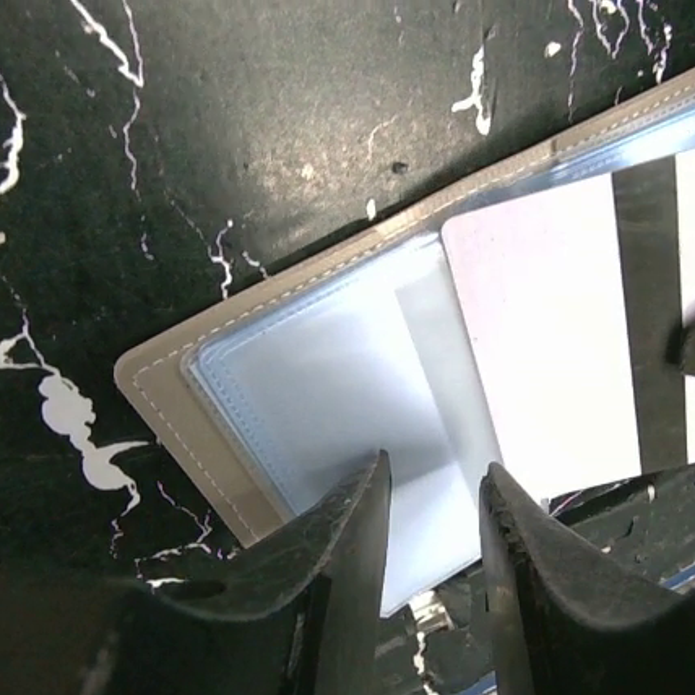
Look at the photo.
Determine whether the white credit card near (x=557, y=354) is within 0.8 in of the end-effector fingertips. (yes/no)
No
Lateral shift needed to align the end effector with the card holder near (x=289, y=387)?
1.2 in left
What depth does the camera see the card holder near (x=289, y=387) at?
5.2 in
